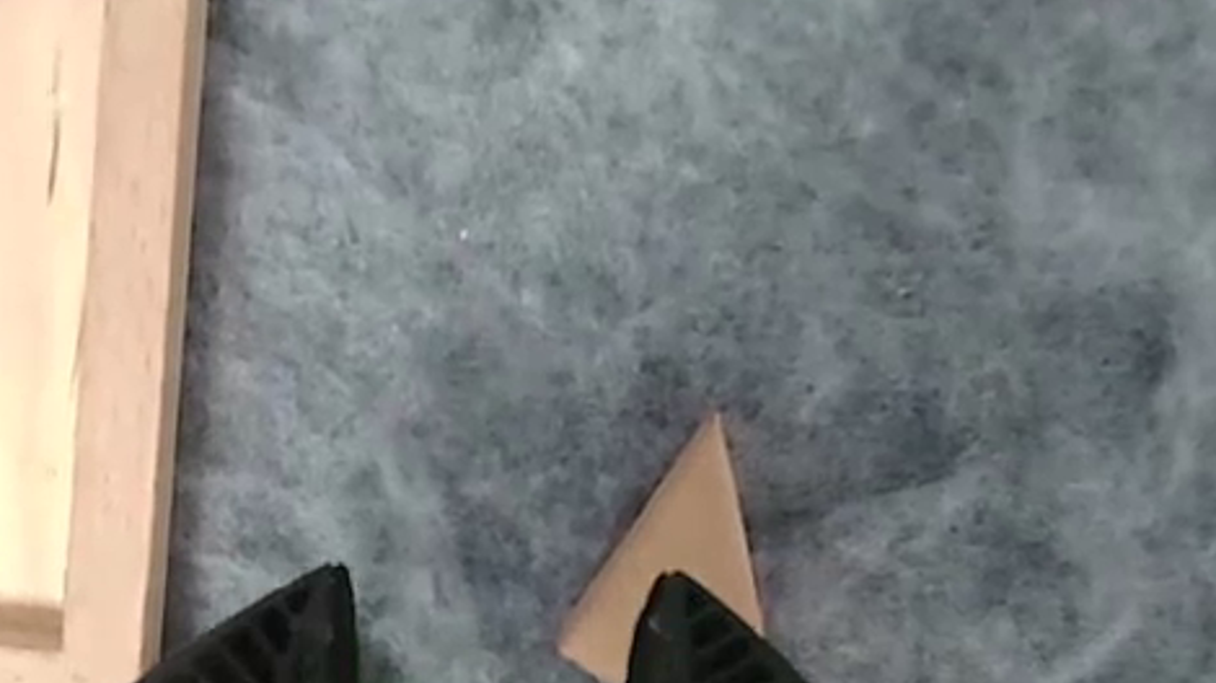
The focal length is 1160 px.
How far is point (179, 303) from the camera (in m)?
0.14
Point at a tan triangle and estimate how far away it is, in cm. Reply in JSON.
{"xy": [689, 531], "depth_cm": 13.9}
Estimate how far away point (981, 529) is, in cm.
14.7
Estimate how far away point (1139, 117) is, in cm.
14.2
